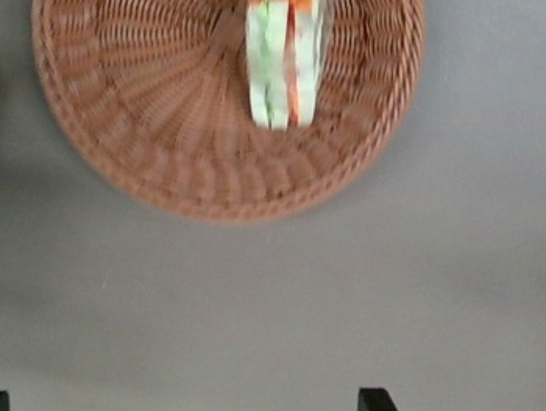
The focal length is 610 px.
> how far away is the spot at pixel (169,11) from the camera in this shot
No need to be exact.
474 millimetres.
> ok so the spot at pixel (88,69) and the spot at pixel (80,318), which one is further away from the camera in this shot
The spot at pixel (80,318).
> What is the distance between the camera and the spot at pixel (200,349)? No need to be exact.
585 millimetres.
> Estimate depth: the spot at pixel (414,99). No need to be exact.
518 millimetres.
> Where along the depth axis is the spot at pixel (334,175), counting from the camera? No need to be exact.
481 millimetres.
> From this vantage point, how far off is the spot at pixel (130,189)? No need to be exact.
480 millimetres.
